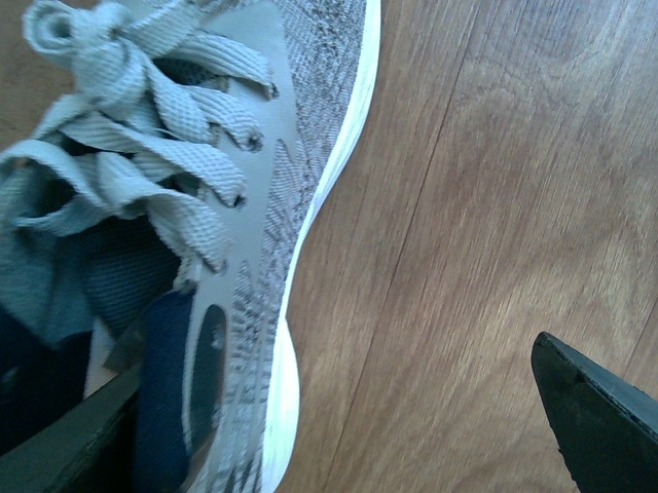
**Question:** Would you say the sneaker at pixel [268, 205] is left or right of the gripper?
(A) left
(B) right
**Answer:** (A) left

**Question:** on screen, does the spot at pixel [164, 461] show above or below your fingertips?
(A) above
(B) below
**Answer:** (B) below

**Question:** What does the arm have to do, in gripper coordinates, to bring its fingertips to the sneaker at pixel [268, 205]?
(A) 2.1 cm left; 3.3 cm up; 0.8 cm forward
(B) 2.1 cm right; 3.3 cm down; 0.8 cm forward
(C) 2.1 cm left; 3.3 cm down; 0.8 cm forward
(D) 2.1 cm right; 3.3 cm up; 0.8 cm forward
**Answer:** (A) 2.1 cm left; 3.3 cm up; 0.8 cm forward

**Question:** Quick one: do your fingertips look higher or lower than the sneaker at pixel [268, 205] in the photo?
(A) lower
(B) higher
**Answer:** (A) lower

